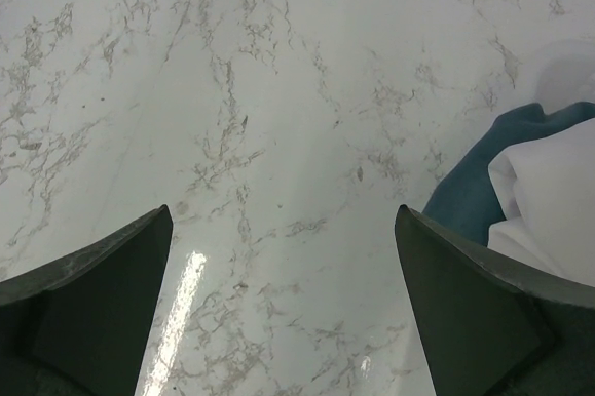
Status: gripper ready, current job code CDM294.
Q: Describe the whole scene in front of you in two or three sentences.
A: You are looking at a glossy white surface with grey veining, and a bright streak of reflected light lies near the lower left. Your two dark gripper fingers come in from the left and right edges with nothing held between them. On the right, a piece of white fabric lies with a teal piece, partly hidden behind your right finger.
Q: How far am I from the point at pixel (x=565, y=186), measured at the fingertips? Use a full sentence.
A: Measured from the fingertips, the point at pixel (x=565, y=186) is 13.2cm away.
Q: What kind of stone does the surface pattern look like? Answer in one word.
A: Marble
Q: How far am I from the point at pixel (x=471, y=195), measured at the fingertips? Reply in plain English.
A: Straight-line range from the fingertips to the point at pixel (x=471, y=195): 14.7cm.
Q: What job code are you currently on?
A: Job code CDM294
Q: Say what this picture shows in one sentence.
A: Two dark gripper fingers reach over a pale, grey-veined surface, with teal and white fabric at the right side.
